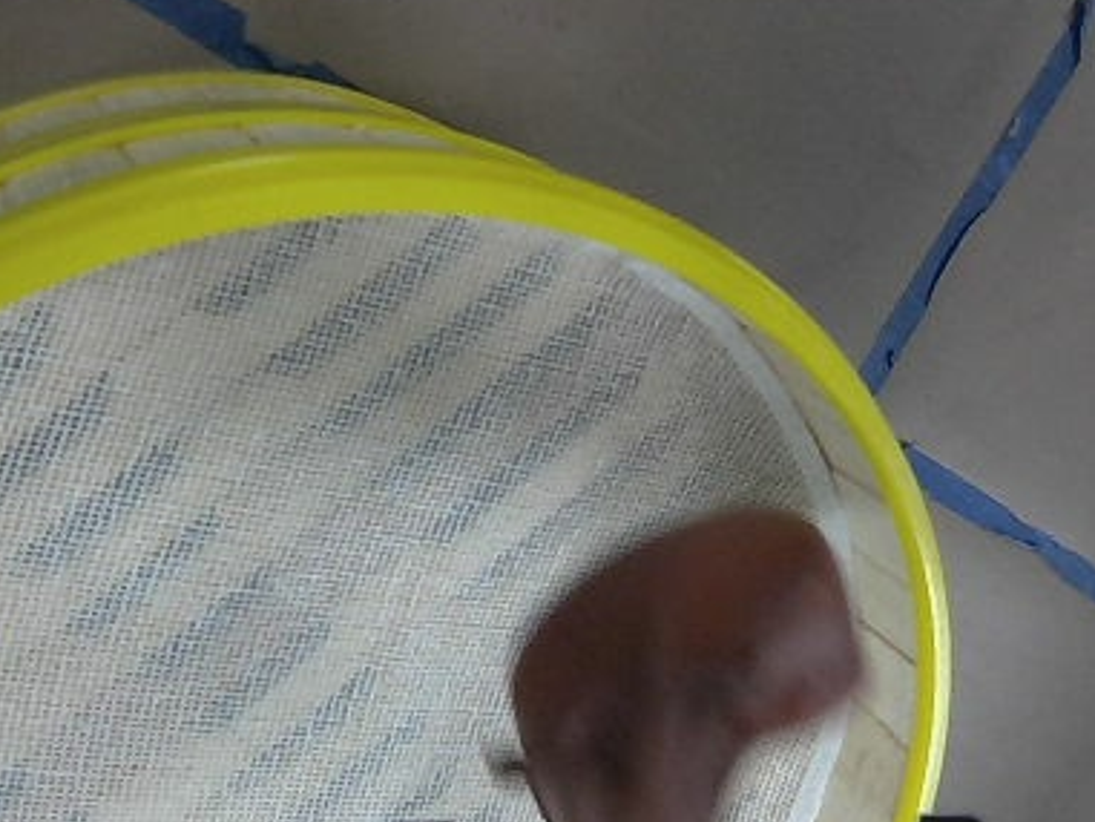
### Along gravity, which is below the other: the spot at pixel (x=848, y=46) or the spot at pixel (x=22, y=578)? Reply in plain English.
The spot at pixel (x=848, y=46) is lower.

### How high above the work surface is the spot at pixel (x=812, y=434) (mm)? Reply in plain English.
It's 91mm up.

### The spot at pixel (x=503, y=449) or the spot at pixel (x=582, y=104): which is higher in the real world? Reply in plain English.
The spot at pixel (x=503, y=449) is higher.

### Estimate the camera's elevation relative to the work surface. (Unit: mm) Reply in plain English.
The camera is at 284mm.

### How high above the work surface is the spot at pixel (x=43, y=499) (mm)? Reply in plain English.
Its height is 76mm.

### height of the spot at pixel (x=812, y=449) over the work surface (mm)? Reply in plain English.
It's 89mm up.

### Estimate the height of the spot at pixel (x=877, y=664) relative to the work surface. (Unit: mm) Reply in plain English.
Its height is 104mm.

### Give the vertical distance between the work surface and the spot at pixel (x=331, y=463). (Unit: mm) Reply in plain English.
It's 74mm up.

